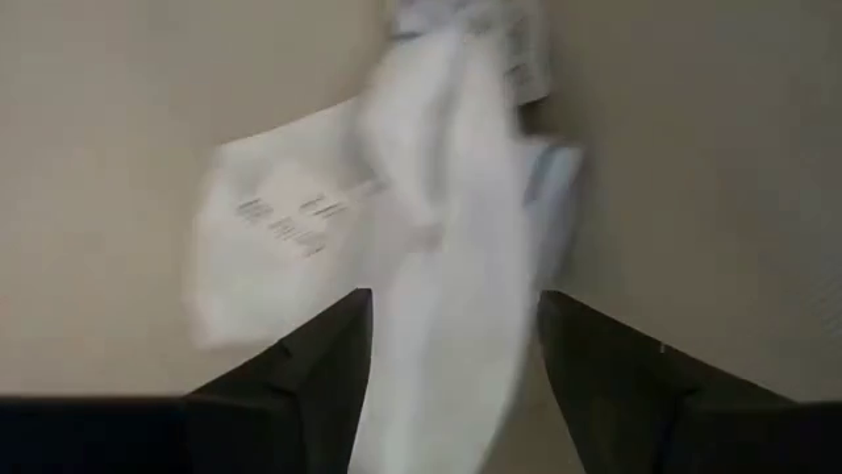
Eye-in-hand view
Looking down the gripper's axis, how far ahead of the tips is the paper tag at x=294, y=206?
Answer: approx. 124mm
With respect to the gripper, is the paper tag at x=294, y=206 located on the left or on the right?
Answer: left
